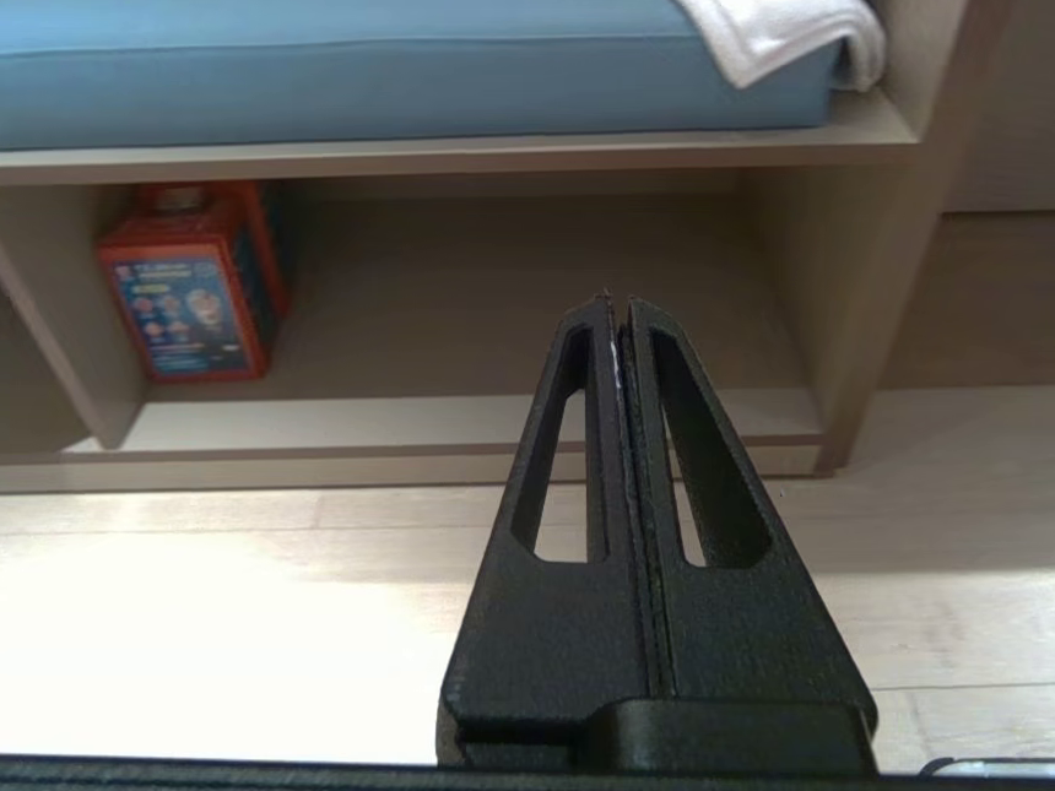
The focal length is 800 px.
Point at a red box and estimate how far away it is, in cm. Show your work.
Pixel: (182, 255)
Opposite edges: (169, 211), (211, 379)
Apparent span = sqrt((211 - 169)**2 + (379 - 211)**2) = 173 px
Actual span ~ 19.7 cm
Distance from the camera = focal length * actual span / apparent span = 800 * 19.7 / 173 = 91.1 cm
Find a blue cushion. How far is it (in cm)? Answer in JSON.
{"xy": [422, 22], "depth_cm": 61.4}
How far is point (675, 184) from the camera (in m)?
1.199
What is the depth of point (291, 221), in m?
1.165
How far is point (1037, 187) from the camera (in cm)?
126.5
